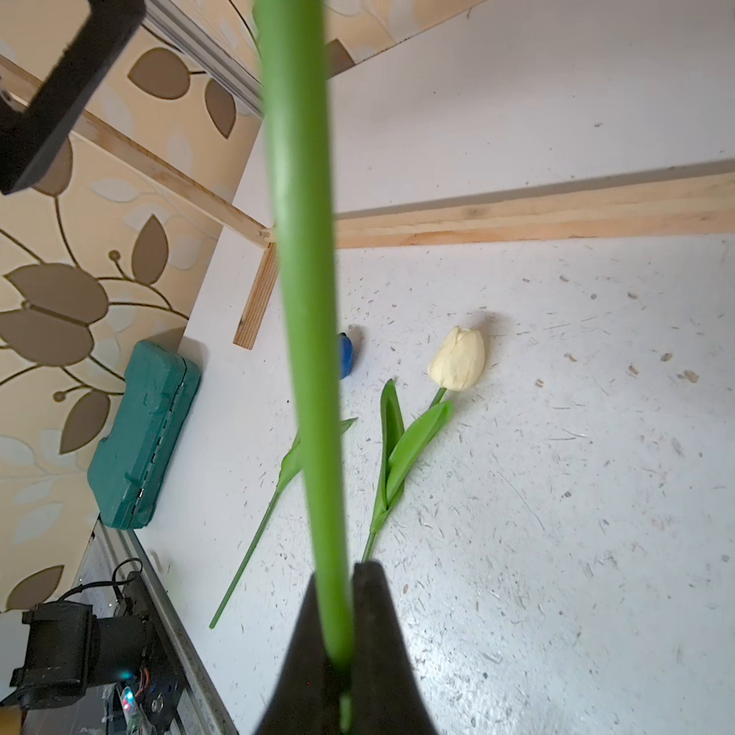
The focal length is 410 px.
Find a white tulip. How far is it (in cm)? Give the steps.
Pixel: (459, 363)
Opposite edges: (440, 348), (481, 372)
Apparent span = √((481 − 440)² + (372 − 348)²) = 48 px
True span ≈ 3.2 cm
Depth = focal length × true span / apparent span = 410 × 3.2 / 48 = 27.3 cm
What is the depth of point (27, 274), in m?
0.618
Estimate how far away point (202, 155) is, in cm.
74.1
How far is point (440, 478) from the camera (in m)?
0.302
